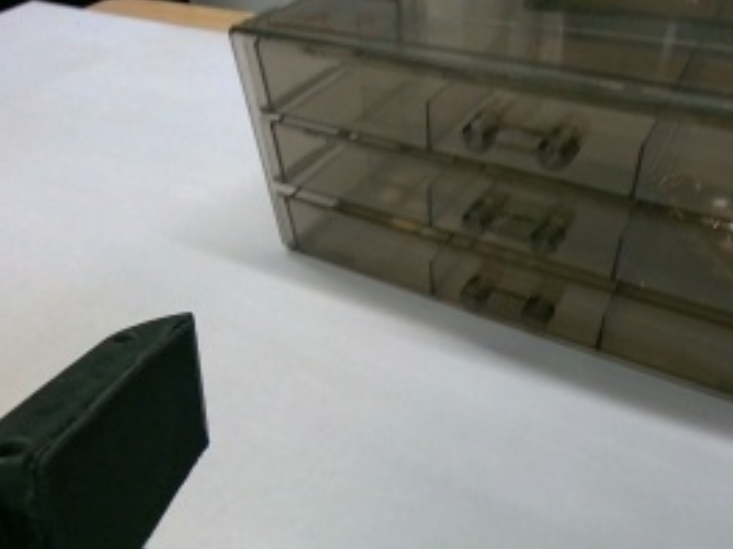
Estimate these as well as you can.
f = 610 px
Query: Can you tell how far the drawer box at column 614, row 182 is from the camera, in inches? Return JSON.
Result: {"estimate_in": 7.1}
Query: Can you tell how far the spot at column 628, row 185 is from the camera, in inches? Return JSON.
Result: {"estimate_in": 7.0}
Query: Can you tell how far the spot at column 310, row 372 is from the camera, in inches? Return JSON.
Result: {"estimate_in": 9.4}
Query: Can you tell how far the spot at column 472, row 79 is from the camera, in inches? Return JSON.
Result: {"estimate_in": 7.4}
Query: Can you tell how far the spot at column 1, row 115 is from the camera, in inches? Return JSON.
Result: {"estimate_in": 18.0}
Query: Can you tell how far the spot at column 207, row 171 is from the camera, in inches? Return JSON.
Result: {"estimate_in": 14.3}
